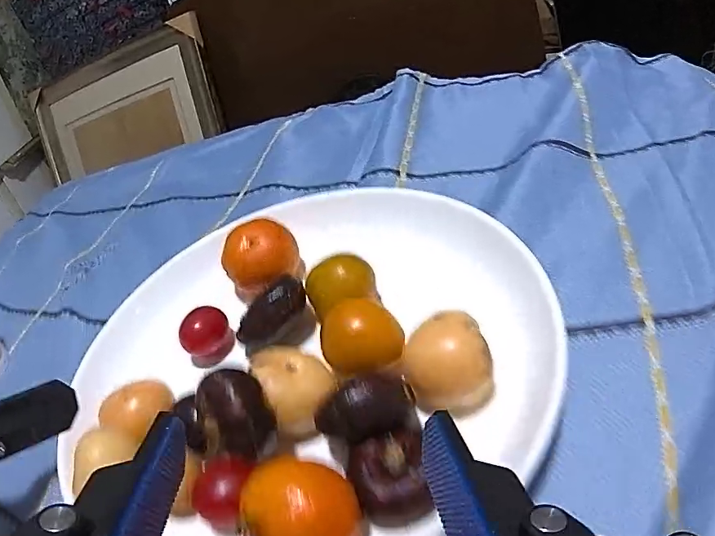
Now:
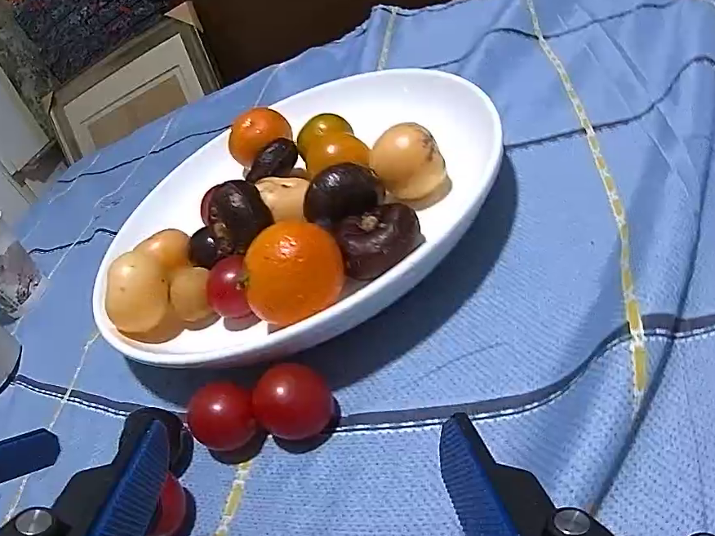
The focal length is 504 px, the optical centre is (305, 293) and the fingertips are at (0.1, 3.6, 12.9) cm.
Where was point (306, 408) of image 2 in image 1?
out of view
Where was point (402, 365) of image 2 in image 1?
out of view
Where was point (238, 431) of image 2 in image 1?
out of view
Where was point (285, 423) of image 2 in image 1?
out of view
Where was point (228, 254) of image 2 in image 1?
[220, 455]
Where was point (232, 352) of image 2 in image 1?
out of view
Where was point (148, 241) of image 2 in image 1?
[123, 395]
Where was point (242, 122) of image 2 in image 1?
[240, 237]
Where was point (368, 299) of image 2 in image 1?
out of view
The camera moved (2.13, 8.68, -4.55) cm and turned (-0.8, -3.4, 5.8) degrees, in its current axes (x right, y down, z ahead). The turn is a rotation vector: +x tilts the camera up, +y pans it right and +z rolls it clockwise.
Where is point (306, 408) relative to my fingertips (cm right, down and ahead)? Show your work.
Match in image 1: out of view, so can't triangulate
Depth by eye ~ 18.0 cm
Right of the camera = (x - centre x) * depth / focal length = (306 - 305) * 18.0 / 504 = 0.0 cm
Down from the camera = (y - centre y) * depth / focal length = (408 - 293) * 18.0 / 504 = 4.1 cm
From the fingertips = (right, down, depth) - fingertips = (0.0, 4.1, 18.0) - (0.1, 3.6, 12.9) = (-0.1, 0.5, 5.1) cm
Between the fingers? no
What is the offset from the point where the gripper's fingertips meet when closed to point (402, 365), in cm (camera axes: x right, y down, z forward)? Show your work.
Match in image 1: out of view, so can't triangulate
Depth by eye ~ 19.7 cm
Right of the camera = (x - centre x) * depth / focal length = (402 - 305) * 19.7 / 504 = 3.8 cm
Down from the camera = (y - centre y) * depth / focal length = (365 - 293) * 19.7 / 504 = 2.8 cm
From the fingertips = (right, down, depth) - fingertips = (3.8, 2.8, 19.7) - (0.1, 3.6, 12.9) = (3.7, -0.8, 6.8) cm
Between the fingers? no
